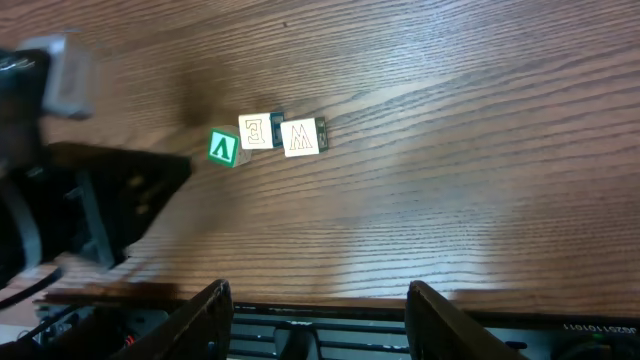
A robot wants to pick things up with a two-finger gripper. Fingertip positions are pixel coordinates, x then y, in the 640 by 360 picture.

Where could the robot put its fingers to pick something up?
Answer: [[306, 96], [311, 171]]

